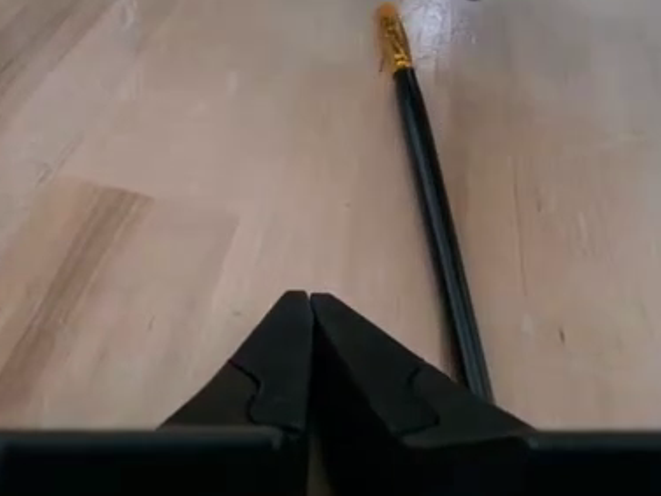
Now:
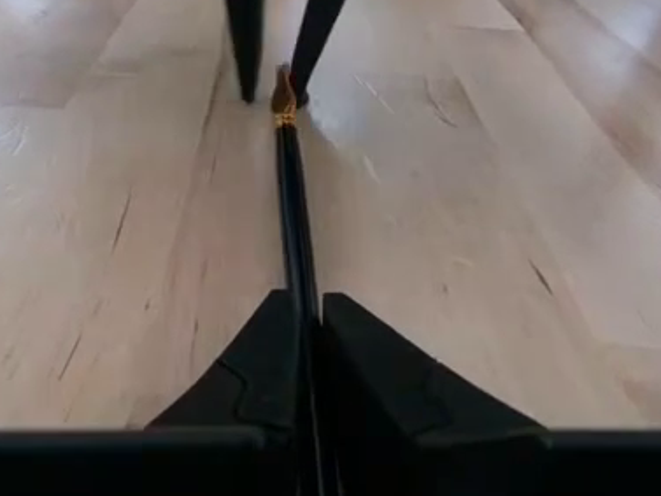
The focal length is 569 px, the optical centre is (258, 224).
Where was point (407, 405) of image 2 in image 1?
on the gripper
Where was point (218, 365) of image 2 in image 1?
on the gripper
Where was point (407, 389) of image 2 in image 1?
on the gripper
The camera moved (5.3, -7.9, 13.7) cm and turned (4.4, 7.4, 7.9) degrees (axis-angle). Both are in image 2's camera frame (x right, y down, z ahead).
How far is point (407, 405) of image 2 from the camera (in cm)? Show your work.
Same point in image 1: it moves with the camera, so can't triangulate
Estimated depth ≈ 6.4 cm
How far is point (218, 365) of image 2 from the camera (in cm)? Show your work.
Same point in image 1: it moves with the camera, so can't triangulate
Estimated depth ≈ 7.5 cm
